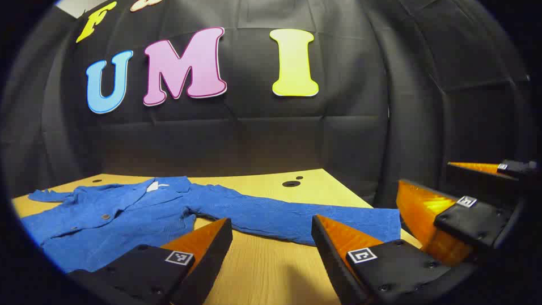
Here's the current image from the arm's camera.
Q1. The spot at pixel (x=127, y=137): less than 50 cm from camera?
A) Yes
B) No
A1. B

